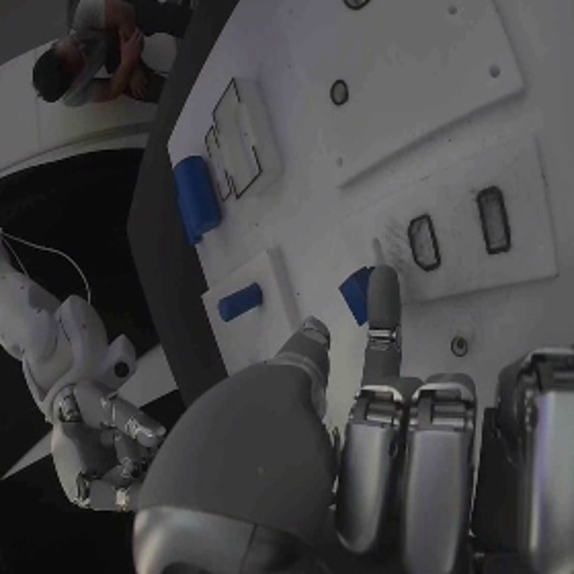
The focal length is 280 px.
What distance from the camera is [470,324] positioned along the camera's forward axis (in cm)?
12.9

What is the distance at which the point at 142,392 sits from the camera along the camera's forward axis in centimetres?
107.0

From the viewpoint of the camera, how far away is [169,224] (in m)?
0.40

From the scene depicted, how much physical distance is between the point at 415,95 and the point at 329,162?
0.06 meters

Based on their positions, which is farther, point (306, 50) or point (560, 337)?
point (306, 50)

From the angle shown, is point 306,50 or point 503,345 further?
point 306,50

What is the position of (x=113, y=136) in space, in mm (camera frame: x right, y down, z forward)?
(-883, -637, 1244)

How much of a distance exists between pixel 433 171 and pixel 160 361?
1.23 meters

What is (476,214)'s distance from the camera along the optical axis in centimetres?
11.0

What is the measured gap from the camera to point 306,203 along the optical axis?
197mm

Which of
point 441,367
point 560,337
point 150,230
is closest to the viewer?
point 560,337

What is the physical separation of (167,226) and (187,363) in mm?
206

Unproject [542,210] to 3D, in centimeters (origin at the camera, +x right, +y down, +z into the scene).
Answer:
(10.6, -3.2, 8.7)

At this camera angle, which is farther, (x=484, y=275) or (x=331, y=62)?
(x=331, y=62)

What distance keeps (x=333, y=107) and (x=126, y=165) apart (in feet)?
4.69

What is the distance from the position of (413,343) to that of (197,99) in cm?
27.5

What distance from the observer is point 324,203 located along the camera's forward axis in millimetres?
185

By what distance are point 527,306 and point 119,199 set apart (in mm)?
1465

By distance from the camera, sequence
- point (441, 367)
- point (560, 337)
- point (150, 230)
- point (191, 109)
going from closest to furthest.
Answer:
point (560, 337) → point (441, 367) → point (191, 109) → point (150, 230)

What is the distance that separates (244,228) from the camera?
0.26 metres

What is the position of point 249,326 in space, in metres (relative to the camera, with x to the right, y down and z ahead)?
(-0.036, 0.030, 0.267)

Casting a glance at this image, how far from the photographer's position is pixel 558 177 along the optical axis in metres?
0.08

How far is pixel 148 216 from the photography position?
461 millimetres
